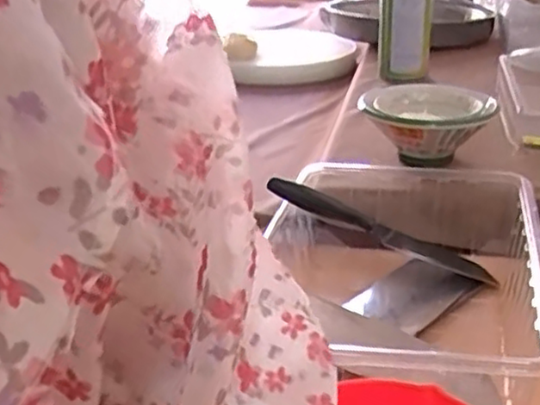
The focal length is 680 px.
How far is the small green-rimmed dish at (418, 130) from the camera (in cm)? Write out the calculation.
Endpoints: (357, 108), (498, 108)
Real size ≈ 19.7 cm
Size in the image = 498 − 357 = 141 px
Depth = focal length × real size ÷ size in the image = 680 × 19.7 ÷ 141 = 95.0 cm
